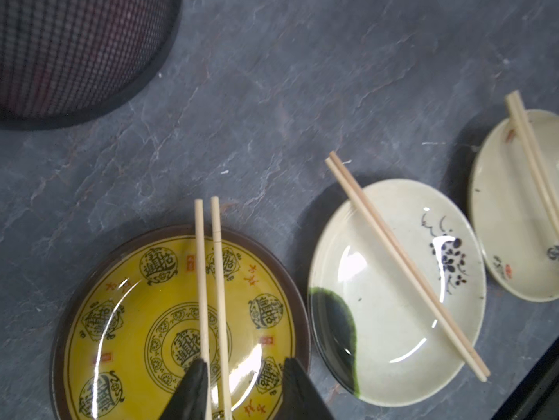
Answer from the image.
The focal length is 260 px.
Query: Give the horizontal offset in the image from the fingertips to the disposable chopsticks @ column 220, row 267. Use centimetres. Digits only. Count right as positive.
Result: -1.4
Query: How much more must the gripper move forward for its fingers to be level with the disposable chopsticks @ column 220, row 267 (centimetres)? Digits only.
Result: 6.6
Query: How far ahead of your fingertips is the dark green blotch @ column 336, row 333, counting only the way the gripper faces (centimetres)? Digits only.
Result: 7.0
Query: Relative to the gripper, how far over to the left or right is the dark green blotch @ column 336, row 333 (centimetres)? Digits only. Use signs: + is right.
Result: 6.5
Query: Could you tell me how far to the left or right the yellow plate @ column 123, row 307 is from the fingers (centimetres)? Digits only. Use signs: + is right.
Result: -7.3
Query: How far forward along the gripper's axis does the yellow plate @ column 123, row 307 sit relative to the gripper's fingertips (centimetres)? Digits only.
Result: 5.7
